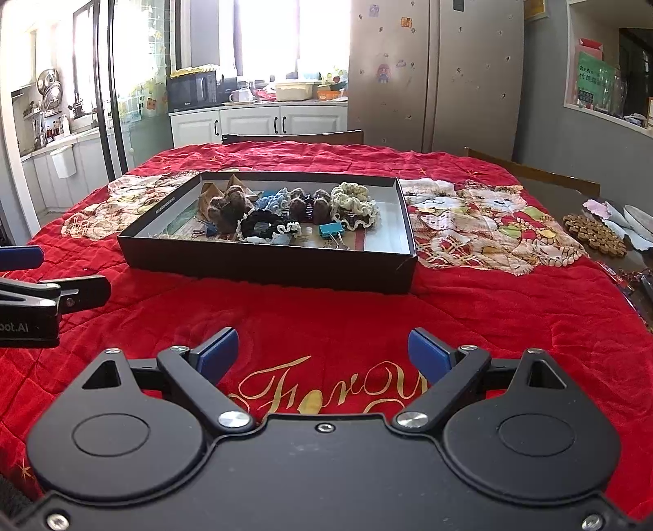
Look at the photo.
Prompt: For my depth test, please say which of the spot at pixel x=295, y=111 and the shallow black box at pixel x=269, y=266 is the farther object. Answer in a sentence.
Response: When the spot at pixel x=295, y=111 and the shallow black box at pixel x=269, y=266 are compared by camera distance, the farther is the spot at pixel x=295, y=111.

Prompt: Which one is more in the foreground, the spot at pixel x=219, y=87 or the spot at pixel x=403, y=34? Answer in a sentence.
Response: Of the spot at pixel x=219, y=87 and the spot at pixel x=403, y=34, the camera is closer to the spot at pixel x=403, y=34.

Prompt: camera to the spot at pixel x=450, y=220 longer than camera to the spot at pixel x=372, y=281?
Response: Yep

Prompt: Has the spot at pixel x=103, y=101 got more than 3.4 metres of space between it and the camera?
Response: Nope

